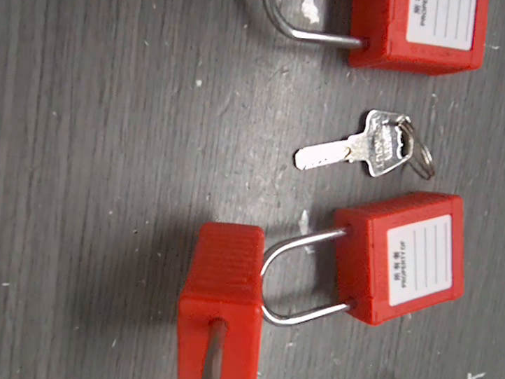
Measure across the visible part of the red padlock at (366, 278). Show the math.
Physical size ≈ 4.0 cm
Edges: (351, 208), (377, 324)
Size in the image = √((377 - 351)² + (324 - 208)²) = 119 px
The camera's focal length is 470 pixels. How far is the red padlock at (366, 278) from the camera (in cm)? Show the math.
Distance = focal length · physical size / size in the image = 470 · 4.0 / 119 = 15.8 cm
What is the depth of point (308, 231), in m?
0.179
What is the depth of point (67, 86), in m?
0.141
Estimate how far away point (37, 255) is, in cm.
14.5
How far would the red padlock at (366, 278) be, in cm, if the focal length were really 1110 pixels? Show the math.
Distance = focal length · physical size / size in the image = 1110 · 4.0 / 119 = 37.3 cm
